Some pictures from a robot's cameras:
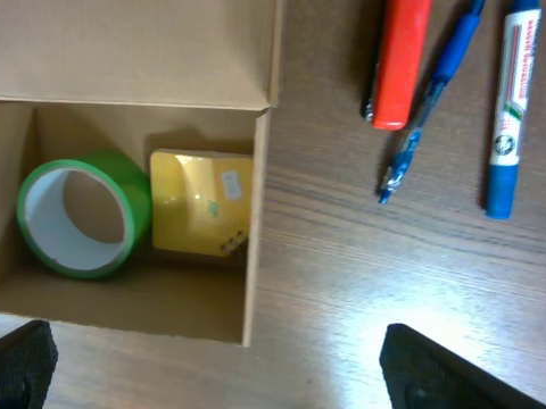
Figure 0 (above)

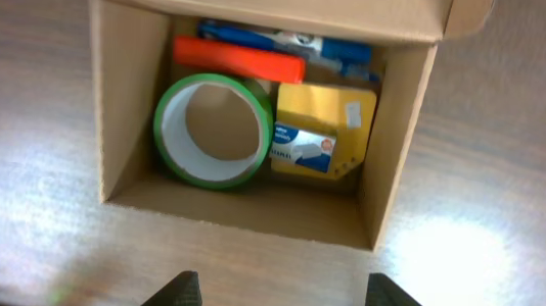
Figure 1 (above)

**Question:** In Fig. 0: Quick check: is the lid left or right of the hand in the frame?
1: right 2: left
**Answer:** 2: left

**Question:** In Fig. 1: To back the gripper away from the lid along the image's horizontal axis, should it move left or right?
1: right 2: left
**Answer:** 2: left

